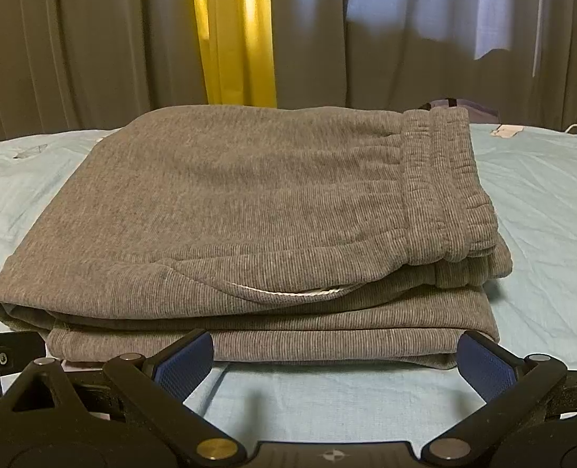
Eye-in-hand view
[request] What distance is the spot at (201,35) from the camera at?
[reply] 99.8 cm.
[request] how far between the spot at (161,58) and the spot at (112,378)
[reply] 110.4 cm.
[request] What's the depth of the spot at (447,74) in this frame?
[reply] 102.4 cm.
[request] Estimate, in the real 3D scene, the distance from the spot at (447,74) to the spot at (214,242).
[reply] 106.8 cm.
[request] Looking at this photo, would you say the spot at (502,168) is nearer to the camera than the spot at (112,378)?
[reply] No.
[request] For this photo, is the spot at (301,45) or the spot at (214,242) closer to the camera?
[reply] The spot at (214,242).
[request] need distance the spot at (201,35) to the spot at (502,168)
[reply] 93.8 cm.
[request] What is the depth value of the spot at (161,58)?
[reply] 99.3 cm.
